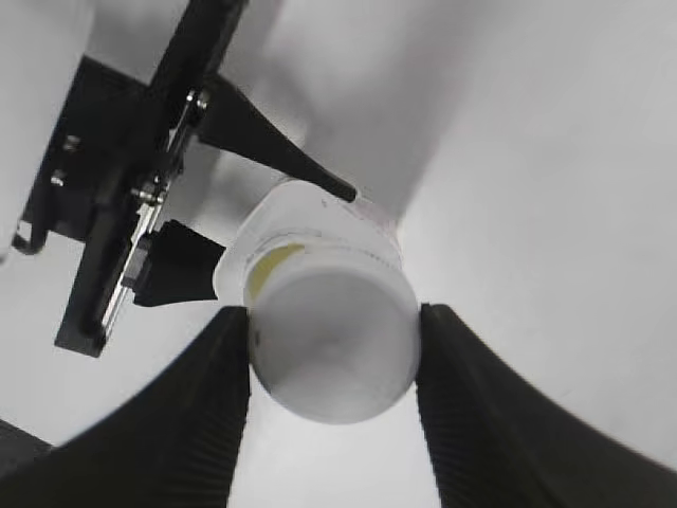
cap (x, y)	333,341
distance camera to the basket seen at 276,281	not in the image
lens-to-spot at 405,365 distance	5 inches
